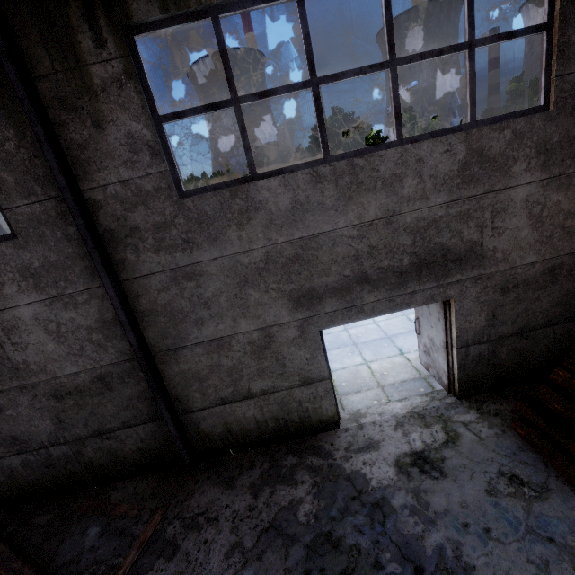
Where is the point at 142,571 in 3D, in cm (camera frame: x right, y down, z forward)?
(-208, 407, 411)

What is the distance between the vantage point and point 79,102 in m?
3.74

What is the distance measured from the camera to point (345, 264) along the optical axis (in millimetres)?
4664

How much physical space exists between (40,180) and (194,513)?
5.59 meters

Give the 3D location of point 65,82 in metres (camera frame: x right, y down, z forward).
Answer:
(-2.83, -2.62, 3.66)

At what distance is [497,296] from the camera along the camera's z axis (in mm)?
5039

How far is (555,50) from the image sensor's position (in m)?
3.97

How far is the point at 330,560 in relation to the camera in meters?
3.75

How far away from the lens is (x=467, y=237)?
4.68 meters

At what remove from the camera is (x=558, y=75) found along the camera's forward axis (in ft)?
13.3

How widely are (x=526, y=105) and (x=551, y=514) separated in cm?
3577

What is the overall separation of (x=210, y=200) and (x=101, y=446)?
5.03m

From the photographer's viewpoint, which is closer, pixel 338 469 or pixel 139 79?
pixel 139 79

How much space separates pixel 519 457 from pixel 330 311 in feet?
11.9

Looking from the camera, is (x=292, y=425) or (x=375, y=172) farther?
(x=292, y=425)

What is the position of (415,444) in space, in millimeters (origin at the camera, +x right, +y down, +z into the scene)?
(2230, 2731, 5008)

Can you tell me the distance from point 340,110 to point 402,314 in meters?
28.3

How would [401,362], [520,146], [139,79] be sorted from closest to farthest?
[139,79] → [520,146] → [401,362]

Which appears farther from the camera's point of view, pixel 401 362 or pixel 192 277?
pixel 401 362

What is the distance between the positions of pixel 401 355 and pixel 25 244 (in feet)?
26.2

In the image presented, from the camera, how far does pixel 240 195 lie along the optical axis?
423 centimetres

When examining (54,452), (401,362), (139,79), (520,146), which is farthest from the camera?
(401,362)

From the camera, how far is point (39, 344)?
470cm
